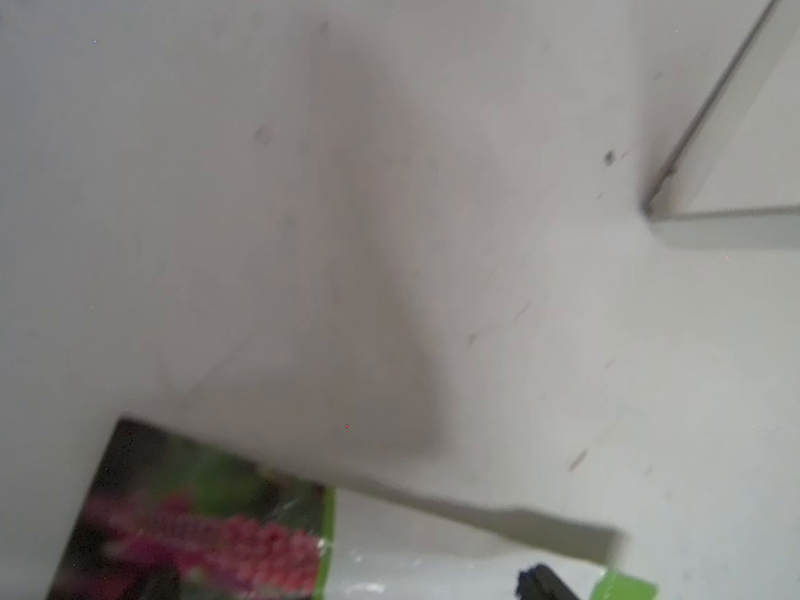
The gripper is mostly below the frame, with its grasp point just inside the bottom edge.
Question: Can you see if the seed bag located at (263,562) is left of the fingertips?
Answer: Yes.

